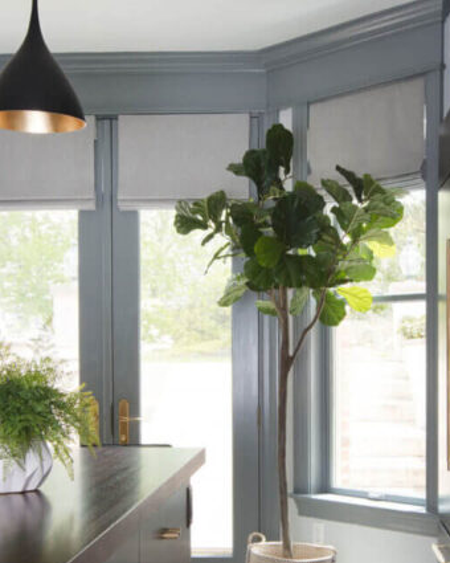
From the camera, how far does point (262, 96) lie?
196 inches

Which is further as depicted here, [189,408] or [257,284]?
[189,408]

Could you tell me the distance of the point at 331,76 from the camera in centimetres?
466

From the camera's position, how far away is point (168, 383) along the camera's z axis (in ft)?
16.2

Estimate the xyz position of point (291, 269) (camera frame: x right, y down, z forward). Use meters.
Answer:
(0.28, -0.05, 3.93)

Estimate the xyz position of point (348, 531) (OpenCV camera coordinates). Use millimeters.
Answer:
(593, 1205, 4411)

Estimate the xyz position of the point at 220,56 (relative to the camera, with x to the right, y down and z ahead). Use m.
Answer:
(-0.01, -1.15, 5.01)

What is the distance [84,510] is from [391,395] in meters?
2.66

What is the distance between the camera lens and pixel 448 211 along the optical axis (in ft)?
11.8

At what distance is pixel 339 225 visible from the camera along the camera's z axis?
404 centimetres

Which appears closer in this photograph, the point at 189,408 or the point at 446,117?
the point at 446,117

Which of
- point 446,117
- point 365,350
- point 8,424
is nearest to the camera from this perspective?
point 8,424

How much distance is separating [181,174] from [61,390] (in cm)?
282

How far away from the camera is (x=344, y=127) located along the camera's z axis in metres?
4.56

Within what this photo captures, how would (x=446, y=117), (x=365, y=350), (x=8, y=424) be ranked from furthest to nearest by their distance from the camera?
(x=365, y=350)
(x=446, y=117)
(x=8, y=424)

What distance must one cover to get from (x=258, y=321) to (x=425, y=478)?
121 centimetres

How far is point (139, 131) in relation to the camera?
506 cm

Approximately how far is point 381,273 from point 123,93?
1.70 metres

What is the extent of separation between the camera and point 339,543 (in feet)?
14.6

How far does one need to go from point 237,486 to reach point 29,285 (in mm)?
1527

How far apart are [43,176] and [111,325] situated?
856mm

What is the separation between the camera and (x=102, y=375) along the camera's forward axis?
498cm

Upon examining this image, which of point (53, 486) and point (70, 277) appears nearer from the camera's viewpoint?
point (53, 486)
